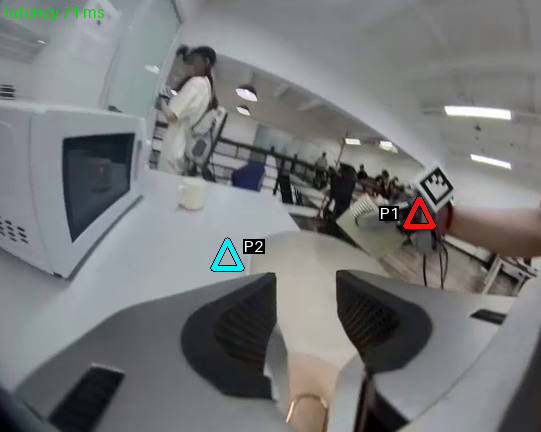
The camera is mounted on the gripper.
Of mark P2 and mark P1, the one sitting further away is mark P2.
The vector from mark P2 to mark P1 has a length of 42.8cm.
